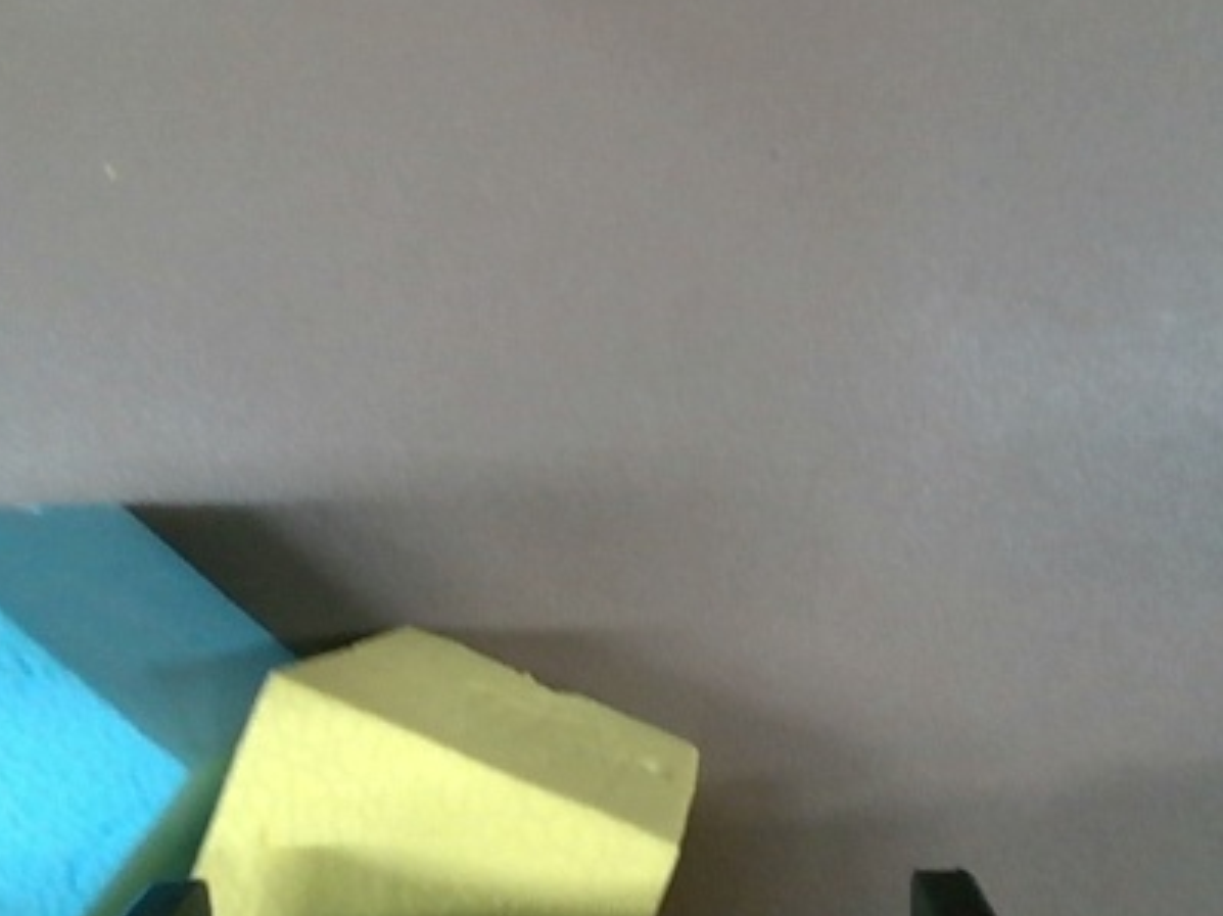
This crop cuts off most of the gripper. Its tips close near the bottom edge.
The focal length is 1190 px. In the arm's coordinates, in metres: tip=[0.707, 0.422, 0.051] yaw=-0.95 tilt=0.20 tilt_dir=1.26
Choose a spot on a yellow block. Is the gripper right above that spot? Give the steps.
Yellow block: pixel (442, 837)
Where the gripper would land: (566, 889)
Gap right in the image ≈ -0.014 m
Gap up in the image ≈ 0.009 m
Image right, in the arm's axes = (cos(yaw), sin(yaw)) = (cos(-0.95), sin(-0.95)) = (0.582, -0.813)
Image up, in the arm's axes = (-sin(yaw), cos(yaw)) = (0.813, 0.582)
Move = gap right * image right + gap up * image up = -0.014 * (0.582, -0.813) + 0.009 * (0.813, 0.582) = (-0.001, 0.017) m
New position = tip + move = (0.707, 0.422) + (-0.001, 0.017) = (0.706, 0.439) m
Distance to move = sqrt((-0.001)^2 + 0.017^2) = 0.017 m
Lined up (within 0.02 m)? 0.017 < 0.02, so yes
